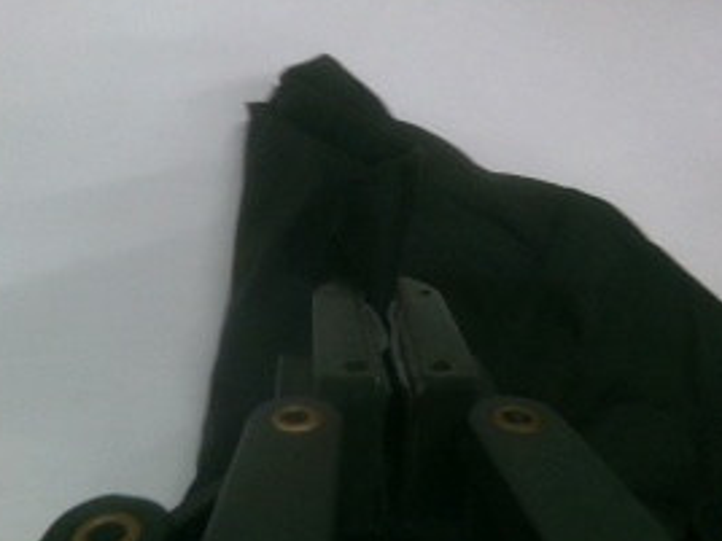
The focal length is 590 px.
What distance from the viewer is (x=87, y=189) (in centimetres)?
16.2

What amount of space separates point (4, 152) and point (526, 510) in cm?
16.4

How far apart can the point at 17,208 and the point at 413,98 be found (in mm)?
152

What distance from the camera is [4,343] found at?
5.30 inches

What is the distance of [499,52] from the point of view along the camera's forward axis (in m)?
0.278

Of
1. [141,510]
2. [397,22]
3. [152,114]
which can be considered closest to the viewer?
[141,510]

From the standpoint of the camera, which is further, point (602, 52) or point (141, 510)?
point (602, 52)

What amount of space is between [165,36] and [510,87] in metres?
0.150

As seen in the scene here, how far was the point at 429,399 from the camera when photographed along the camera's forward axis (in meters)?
0.080

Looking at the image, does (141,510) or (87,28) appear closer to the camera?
(141,510)

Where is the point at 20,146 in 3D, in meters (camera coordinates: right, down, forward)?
(-0.097, -0.035, 0.160)

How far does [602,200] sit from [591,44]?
109 millimetres

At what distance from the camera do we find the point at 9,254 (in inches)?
5.71

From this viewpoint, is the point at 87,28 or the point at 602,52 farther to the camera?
the point at 602,52

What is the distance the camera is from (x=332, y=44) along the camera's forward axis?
23.4 cm

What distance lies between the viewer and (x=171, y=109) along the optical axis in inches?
7.39

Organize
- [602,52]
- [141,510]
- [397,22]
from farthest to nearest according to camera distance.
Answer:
[602,52] > [397,22] > [141,510]

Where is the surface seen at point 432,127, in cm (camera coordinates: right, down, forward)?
(2.7, -5.6, 23.4)

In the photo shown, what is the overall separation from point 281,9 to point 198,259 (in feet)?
0.395

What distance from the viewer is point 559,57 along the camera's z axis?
0.296 m

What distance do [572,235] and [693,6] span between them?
9.68 inches

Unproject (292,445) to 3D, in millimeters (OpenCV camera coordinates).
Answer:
(-8, 20, 67)

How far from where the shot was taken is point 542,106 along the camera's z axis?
271 mm
